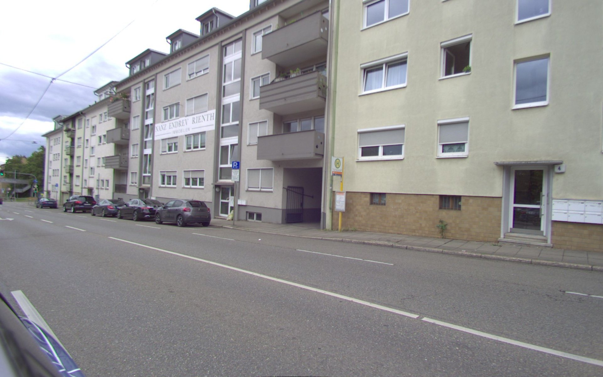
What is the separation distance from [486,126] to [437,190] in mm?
2662

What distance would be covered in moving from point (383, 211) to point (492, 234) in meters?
3.99

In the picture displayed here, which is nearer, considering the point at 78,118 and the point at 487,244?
the point at 487,244

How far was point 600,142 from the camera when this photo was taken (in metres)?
8.84

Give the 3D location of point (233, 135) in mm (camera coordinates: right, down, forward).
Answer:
(-4593, -3669, 22611)

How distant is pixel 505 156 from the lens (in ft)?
33.9

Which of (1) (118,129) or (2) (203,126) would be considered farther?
(1) (118,129)

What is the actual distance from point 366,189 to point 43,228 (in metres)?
15.1

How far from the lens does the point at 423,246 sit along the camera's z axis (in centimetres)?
1024

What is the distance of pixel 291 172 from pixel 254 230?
3.98 metres

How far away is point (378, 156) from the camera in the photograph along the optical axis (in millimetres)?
13574

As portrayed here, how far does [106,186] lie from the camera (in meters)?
36.6

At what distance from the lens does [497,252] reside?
30.0 feet

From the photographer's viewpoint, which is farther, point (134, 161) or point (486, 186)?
point (134, 161)

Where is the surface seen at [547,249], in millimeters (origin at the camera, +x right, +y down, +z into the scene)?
(7492, 1815, 9378)

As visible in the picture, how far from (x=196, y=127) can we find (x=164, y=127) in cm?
523

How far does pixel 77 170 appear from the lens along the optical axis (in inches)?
1766

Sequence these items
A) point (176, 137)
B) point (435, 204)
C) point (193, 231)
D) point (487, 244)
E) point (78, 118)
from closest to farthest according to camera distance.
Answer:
1. point (487, 244)
2. point (435, 204)
3. point (193, 231)
4. point (176, 137)
5. point (78, 118)

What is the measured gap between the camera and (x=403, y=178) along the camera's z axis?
1260 cm

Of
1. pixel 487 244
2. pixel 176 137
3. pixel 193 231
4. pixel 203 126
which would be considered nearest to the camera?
pixel 487 244

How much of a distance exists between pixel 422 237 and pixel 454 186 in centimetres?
218

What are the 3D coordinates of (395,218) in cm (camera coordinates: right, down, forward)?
(404, 123, 1283)

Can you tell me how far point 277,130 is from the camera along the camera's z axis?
1816 cm
